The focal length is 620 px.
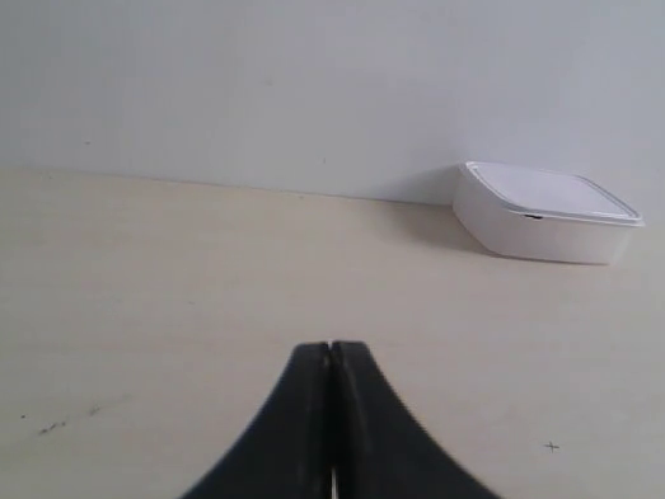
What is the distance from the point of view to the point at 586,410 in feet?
1.554

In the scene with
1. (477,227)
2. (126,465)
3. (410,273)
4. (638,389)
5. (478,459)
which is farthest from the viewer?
(477,227)

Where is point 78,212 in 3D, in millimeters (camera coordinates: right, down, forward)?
(-237, -35, 582)

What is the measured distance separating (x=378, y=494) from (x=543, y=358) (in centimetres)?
48.6

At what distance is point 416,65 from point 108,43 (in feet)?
1.042

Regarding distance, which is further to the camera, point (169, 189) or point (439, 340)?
point (169, 189)

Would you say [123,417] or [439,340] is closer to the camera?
[123,417]

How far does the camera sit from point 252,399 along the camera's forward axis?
412 mm

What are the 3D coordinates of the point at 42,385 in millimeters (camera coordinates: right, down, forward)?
(-176, 82, 385)

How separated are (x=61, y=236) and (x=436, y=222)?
40.3cm

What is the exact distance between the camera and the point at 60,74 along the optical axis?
604 millimetres

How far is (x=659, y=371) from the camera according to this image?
0.542 m

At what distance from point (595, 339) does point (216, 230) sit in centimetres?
36.1

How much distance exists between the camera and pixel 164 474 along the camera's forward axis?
348 millimetres

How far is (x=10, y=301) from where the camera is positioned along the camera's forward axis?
1.475 ft

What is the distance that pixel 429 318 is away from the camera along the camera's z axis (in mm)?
542

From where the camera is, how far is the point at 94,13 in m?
0.581

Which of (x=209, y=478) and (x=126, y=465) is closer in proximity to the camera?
(x=209, y=478)

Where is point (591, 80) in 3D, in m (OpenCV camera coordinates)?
(0.303, -0.198, 0.734)

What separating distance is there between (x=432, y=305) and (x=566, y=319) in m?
0.130

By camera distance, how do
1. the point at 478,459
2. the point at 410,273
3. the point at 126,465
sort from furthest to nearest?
the point at 410,273 → the point at 478,459 → the point at 126,465

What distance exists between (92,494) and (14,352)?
12.7cm

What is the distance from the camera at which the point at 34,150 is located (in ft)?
2.096
